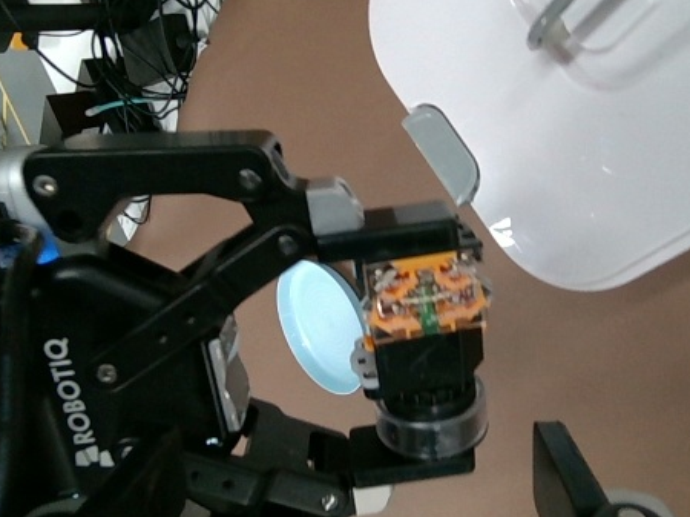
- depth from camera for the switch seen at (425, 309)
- 16.3 centimetres
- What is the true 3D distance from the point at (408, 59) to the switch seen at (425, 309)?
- 23.7 centimetres
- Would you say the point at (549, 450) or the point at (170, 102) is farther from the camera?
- The point at (170, 102)
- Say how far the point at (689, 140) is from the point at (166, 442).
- 24.2 centimetres
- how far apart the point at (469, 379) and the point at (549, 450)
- 4.0 centimetres
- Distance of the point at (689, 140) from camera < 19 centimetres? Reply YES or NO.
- NO
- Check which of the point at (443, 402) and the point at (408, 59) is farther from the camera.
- The point at (408, 59)
